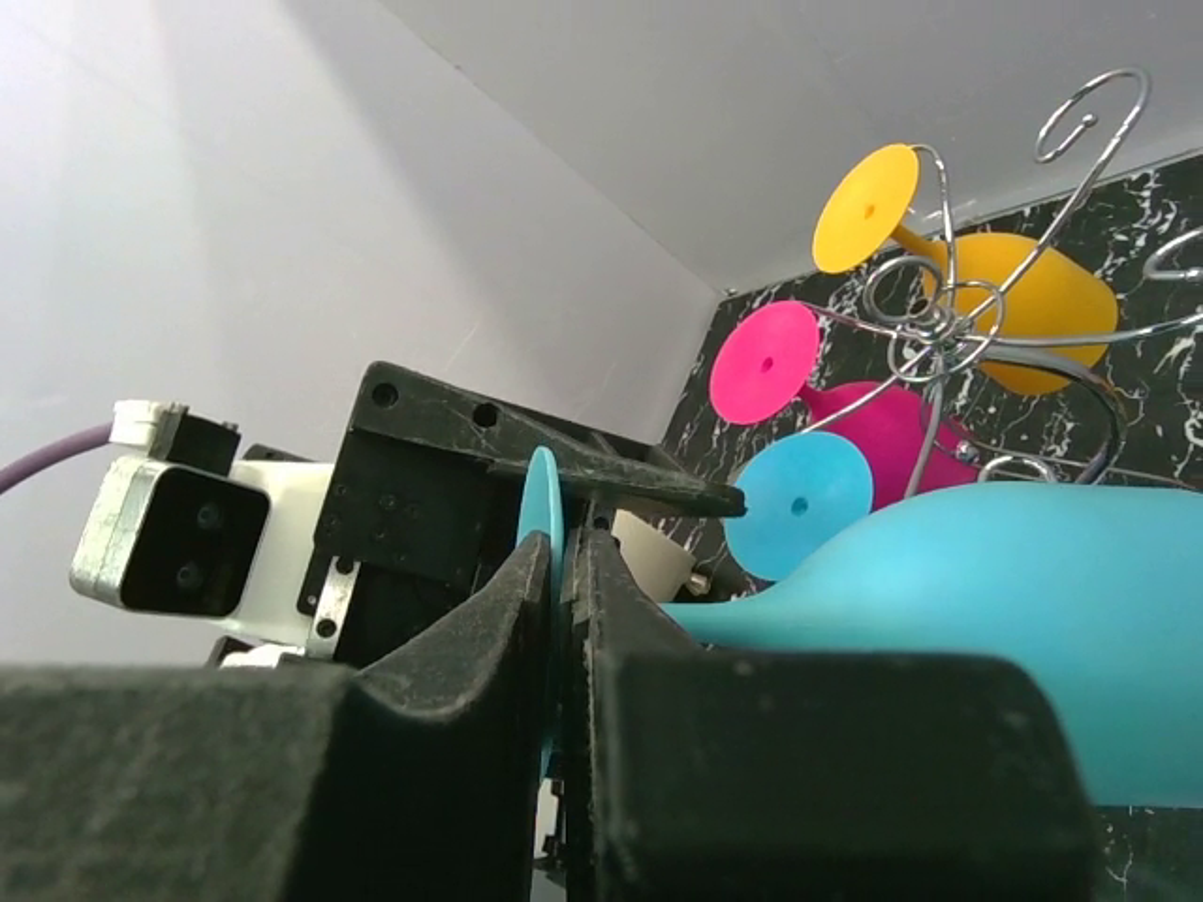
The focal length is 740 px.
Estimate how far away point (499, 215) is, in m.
1.002
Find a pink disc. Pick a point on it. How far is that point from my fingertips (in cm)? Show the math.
Where the fingertips would meet: pixel (562, 541), depth: about 14.9 cm
Pink disc: pixel (765, 357), depth: about 41.3 cm
Ahead = object depth - fingertip depth = 41.3 - 14.9 = 26.4 cm
Right of the fingertips: about 9.9 cm
Down from the fingertips: about -7.3 cm
Total distance = sqrt(ahead^2 + right^2 + down^2) = sqrt(26.4^2 + 9.9^2 + (-7.3)^2) = 29.1 cm
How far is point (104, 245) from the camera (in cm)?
75.7
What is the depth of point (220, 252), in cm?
81.5
